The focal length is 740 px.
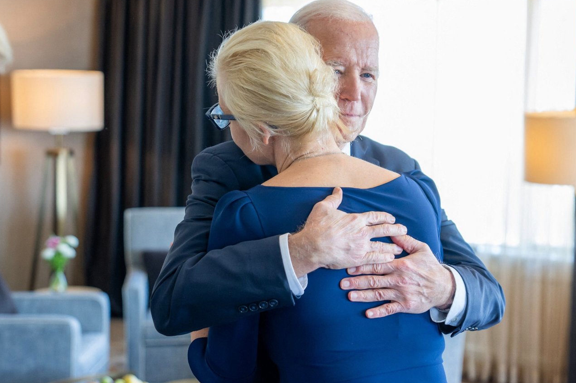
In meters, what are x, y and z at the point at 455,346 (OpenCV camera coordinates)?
(0.69, 0.63, 3.03)

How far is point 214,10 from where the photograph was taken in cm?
568

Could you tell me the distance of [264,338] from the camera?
1.28 metres

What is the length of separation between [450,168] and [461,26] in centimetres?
93

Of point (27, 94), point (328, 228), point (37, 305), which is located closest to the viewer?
point (328, 228)

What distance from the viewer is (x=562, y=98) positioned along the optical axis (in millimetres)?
4575

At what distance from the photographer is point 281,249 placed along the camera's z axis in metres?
1.17

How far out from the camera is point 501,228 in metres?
4.81

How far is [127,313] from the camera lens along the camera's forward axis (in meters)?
4.38

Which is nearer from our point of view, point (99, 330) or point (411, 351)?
point (411, 351)

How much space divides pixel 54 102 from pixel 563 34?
342 centimetres

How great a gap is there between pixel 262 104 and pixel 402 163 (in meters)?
0.49

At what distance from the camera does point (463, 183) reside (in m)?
4.87

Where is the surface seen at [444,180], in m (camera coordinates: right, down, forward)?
(1.04, -0.08, 4.93)

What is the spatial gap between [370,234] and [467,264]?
371 millimetres

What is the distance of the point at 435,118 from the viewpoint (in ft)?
16.1

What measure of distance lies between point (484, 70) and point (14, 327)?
10.5 ft

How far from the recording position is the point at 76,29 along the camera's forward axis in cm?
611

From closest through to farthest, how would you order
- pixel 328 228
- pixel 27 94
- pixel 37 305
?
pixel 328 228 < pixel 37 305 < pixel 27 94

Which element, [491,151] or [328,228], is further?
[491,151]

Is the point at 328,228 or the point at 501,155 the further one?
the point at 501,155

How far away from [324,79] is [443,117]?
3.78 m

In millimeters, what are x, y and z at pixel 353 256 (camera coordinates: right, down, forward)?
(105, 104, 1188)
